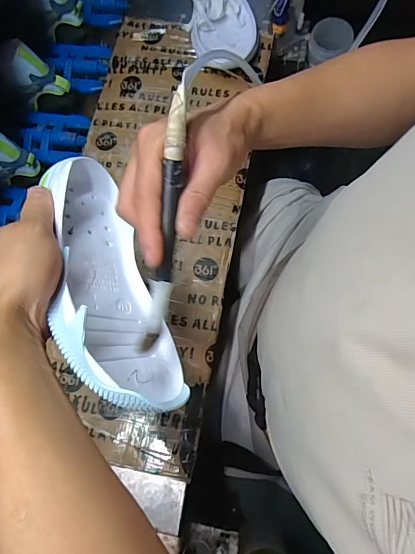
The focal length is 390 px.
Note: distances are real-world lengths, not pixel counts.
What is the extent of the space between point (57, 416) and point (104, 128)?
48.5 centimetres

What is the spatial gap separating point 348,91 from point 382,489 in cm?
30.2

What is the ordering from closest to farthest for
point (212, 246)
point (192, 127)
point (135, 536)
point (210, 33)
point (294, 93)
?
point (135, 536) < point (192, 127) < point (294, 93) < point (212, 246) < point (210, 33)

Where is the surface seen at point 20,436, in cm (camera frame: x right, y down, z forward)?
(-10.3, 8.8, 21.8)

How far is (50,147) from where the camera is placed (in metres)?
0.642

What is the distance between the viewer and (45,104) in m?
0.667

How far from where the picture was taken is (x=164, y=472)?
1.581 feet

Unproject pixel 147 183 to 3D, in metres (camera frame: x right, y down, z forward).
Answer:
(-0.040, -0.063, 0.264)

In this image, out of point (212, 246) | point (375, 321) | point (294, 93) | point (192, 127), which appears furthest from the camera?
point (212, 246)

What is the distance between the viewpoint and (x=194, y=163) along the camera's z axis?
0.282 m

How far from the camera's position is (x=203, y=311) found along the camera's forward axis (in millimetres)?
523

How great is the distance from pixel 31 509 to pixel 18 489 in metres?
0.013

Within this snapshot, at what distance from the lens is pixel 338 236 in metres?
0.257

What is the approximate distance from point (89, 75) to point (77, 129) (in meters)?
0.107

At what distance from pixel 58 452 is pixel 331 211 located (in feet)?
0.803

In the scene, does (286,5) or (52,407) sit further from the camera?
(286,5)

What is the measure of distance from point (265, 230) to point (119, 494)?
470 millimetres

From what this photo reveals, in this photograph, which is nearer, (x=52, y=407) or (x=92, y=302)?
(x=52, y=407)

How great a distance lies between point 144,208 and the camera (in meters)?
0.265

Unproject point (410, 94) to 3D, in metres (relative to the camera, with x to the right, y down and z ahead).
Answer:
(0.180, -0.162, 0.349)

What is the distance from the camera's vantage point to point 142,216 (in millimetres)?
267

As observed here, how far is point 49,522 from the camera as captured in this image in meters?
0.201

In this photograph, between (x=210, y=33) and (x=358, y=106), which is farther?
(x=210, y=33)
